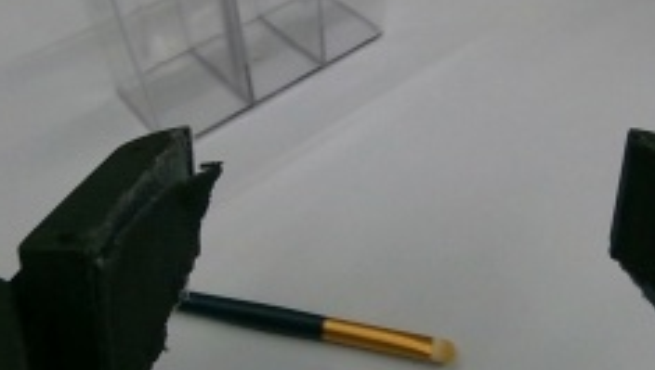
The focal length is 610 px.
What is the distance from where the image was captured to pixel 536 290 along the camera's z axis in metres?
0.211

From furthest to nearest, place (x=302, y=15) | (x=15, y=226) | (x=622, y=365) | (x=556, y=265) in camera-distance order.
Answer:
(x=302, y=15) → (x=15, y=226) → (x=556, y=265) → (x=622, y=365)

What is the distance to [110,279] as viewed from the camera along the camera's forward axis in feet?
0.223

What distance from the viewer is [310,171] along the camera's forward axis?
251mm

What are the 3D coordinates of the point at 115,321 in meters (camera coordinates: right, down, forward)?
(-0.023, 0.015, 0.070)

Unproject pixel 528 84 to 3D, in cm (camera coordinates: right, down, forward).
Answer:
(9.5, -4.7, 27.8)

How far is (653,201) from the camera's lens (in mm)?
86

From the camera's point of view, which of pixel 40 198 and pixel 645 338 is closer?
pixel 645 338

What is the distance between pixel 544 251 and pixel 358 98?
108 mm

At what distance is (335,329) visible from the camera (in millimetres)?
201

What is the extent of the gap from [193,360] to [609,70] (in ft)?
0.740

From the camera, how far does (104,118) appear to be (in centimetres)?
27.6

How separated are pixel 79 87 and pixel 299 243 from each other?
143mm

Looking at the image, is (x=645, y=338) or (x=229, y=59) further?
(x=229, y=59)

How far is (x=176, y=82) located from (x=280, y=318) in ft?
0.336

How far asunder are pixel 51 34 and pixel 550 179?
262 mm

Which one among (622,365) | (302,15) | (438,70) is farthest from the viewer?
(438,70)

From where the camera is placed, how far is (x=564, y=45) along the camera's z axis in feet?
0.971

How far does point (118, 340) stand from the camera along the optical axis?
0.071 meters

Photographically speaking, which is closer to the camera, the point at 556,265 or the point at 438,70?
the point at 556,265

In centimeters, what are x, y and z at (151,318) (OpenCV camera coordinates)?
(-2.2, 1.7, 8.0)

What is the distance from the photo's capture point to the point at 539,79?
280 millimetres

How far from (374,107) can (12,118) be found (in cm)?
16.6
